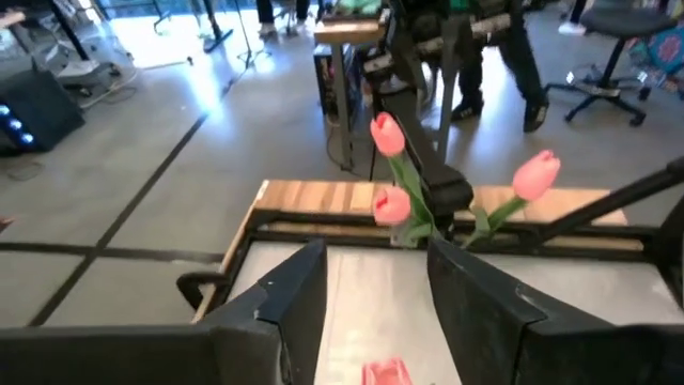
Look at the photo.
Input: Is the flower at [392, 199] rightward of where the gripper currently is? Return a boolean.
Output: True
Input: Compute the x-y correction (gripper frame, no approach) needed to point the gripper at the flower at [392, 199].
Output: The gripper should go 3.0 centimeters right and 5.2 centimeters down.
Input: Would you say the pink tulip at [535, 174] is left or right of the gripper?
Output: Should be right.
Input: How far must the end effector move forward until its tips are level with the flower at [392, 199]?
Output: It's 18.9 centimeters.
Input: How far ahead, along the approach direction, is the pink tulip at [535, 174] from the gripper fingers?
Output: Approx. 19.3 centimeters.
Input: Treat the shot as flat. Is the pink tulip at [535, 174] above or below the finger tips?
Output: In the shot, the pink tulip at [535, 174] is above the finger tips.
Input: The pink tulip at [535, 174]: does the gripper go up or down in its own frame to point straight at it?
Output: Shift down.
